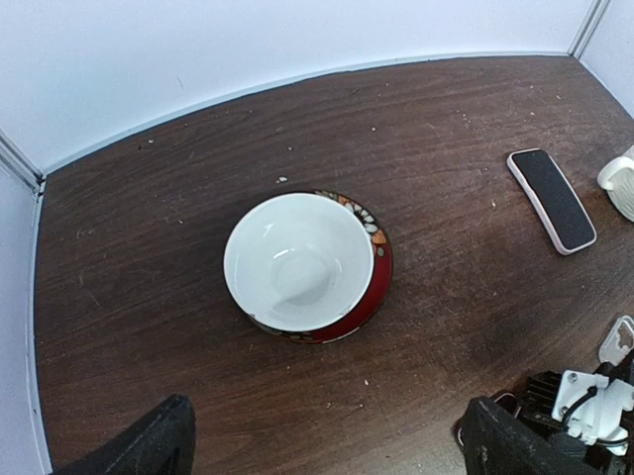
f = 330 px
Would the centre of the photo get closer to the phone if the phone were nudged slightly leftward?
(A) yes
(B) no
A
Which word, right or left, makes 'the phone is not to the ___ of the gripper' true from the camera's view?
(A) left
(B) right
A
